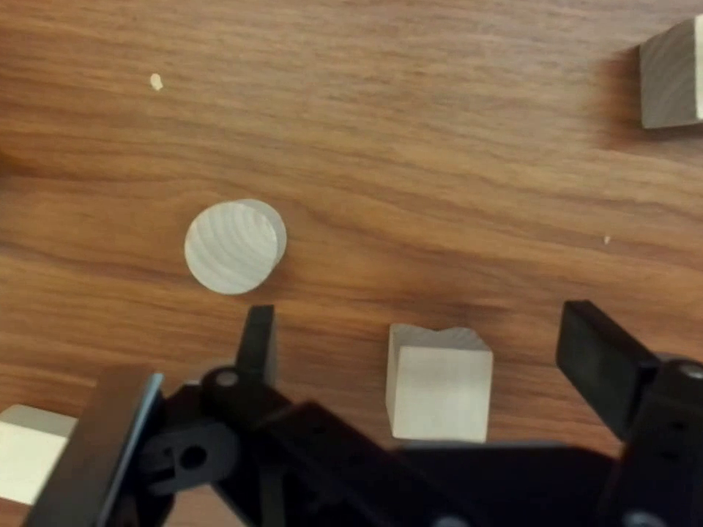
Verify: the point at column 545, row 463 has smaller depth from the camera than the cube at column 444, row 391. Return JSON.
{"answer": true}
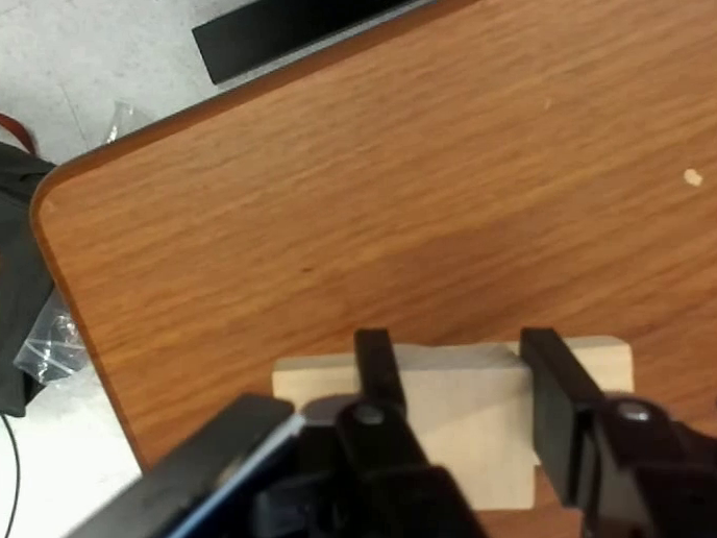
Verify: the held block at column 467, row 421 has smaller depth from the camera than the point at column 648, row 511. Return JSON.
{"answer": false}
